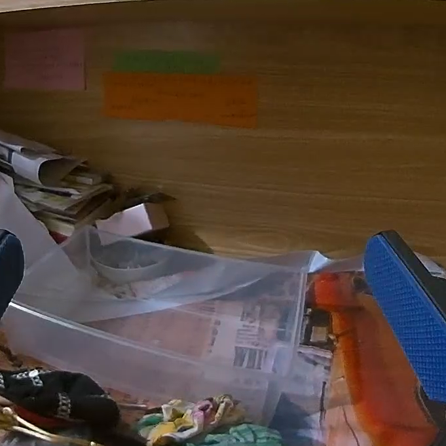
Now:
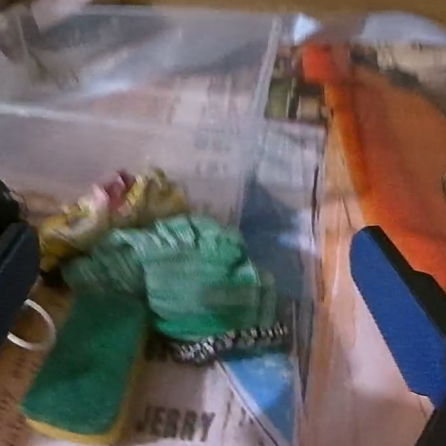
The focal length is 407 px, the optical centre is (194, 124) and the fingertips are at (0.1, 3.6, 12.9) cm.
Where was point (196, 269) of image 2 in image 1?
out of view
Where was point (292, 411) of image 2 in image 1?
out of view
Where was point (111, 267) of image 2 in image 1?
out of view
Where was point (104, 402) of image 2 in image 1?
out of view
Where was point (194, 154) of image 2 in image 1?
[233, 369]
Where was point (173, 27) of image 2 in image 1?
[216, 263]
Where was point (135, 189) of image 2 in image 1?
[219, 409]
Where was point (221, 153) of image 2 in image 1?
[254, 370]
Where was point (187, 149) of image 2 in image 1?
[228, 365]
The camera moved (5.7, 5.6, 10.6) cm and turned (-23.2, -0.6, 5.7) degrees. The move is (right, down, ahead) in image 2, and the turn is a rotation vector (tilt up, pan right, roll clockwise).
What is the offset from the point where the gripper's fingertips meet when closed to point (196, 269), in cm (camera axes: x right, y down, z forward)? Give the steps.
In image 1: out of view, so can't triangulate
Depth by eye: about 15.3 cm
Right of the camera: about 0.1 cm
Down from the camera: about 5.7 cm
From the fingertips = (right, down, depth) - fingertips = (0.1, 5.7, 15.3) - (0.1, 3.6, 12.9) = (0.0, 2.1, 2.4) cm
Between the fingers? no
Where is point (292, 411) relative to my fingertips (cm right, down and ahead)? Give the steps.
In image 1: out of view, so can't triangulate
Depth by eye: about 12.6 cm
Right of the camera: about 3.8 cm
Down from the camera: about 11.2 cm
From the fingertips = (right, down, depth) - fingertips = (3.8, 11.2, 12.6) - (0.1, 3.6, 12.9) = (3.7, 7.6, -0.3) cm
Between the fingers? no
